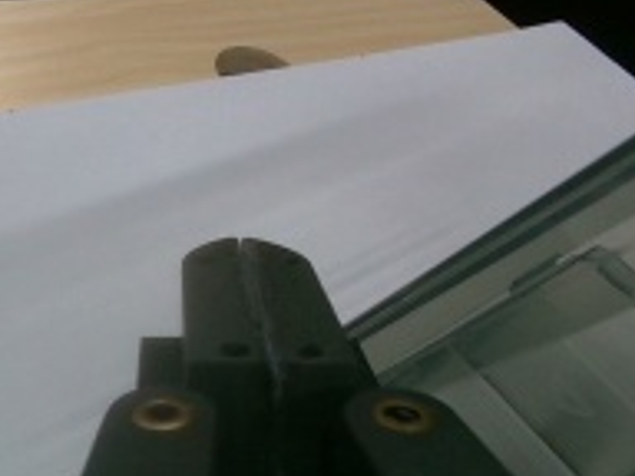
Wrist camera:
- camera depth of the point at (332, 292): 10.6 inches
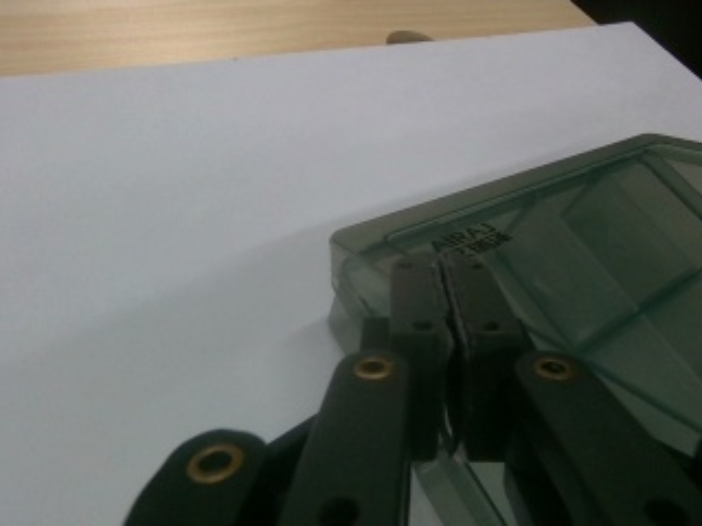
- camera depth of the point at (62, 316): 6.6 inches
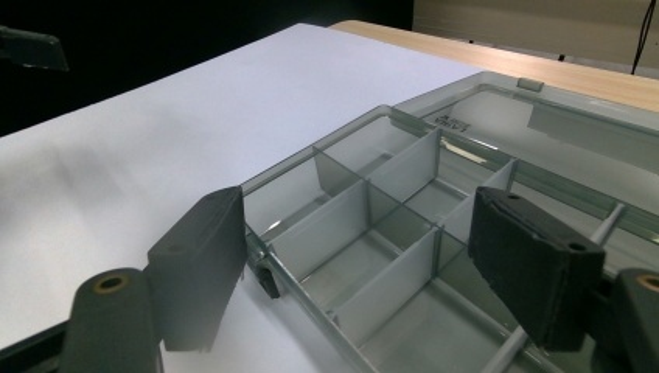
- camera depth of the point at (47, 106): 24.6 inches
